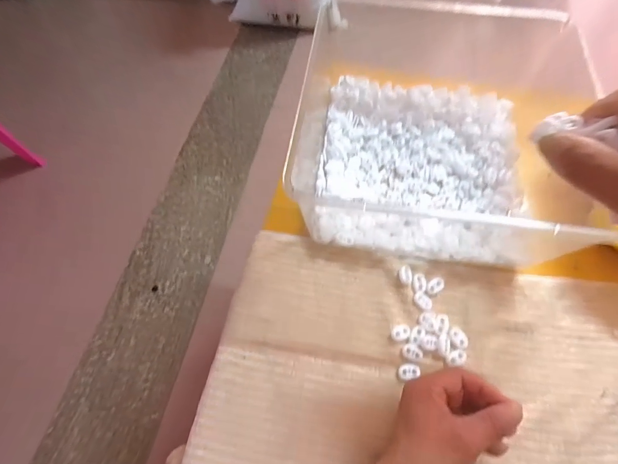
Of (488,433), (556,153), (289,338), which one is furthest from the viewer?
(289,338)

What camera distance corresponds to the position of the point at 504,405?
28.7 cm

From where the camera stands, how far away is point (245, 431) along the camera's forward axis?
1.106ft

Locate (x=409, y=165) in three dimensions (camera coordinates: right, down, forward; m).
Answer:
(0.137, -0.090, 0.471)

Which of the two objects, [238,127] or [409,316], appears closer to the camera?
[409,316]

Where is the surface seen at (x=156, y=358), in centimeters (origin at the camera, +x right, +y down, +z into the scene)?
(-37.3, 30.8, 84.5)

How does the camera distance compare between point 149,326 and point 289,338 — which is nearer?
point 289,338

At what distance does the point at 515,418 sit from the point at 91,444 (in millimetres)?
854

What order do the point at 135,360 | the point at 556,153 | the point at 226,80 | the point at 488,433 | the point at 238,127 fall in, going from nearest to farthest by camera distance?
the point at 556,153, the point at 488,433, the point at 135,360, the point at 238,127, the point at 226,80

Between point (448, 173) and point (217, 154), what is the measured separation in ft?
2.810

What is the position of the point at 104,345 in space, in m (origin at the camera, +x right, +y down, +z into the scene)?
(-0.507, 0.282, 0.856)

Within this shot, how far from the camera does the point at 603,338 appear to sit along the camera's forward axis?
0.377m

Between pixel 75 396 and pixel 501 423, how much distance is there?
0.876 m

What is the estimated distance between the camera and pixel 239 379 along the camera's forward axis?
0.359 meters

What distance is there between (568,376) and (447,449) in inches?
7.40

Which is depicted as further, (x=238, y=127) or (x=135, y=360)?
(x=238, y=127)

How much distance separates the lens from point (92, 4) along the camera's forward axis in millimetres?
1457

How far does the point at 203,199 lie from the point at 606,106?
1017mm

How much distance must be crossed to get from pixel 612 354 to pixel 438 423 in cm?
24.0

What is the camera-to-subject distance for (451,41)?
5.241 ft

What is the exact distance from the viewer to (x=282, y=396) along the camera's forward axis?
352 millimetres

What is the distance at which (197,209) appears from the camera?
106.6 cm

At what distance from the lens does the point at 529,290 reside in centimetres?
40.2
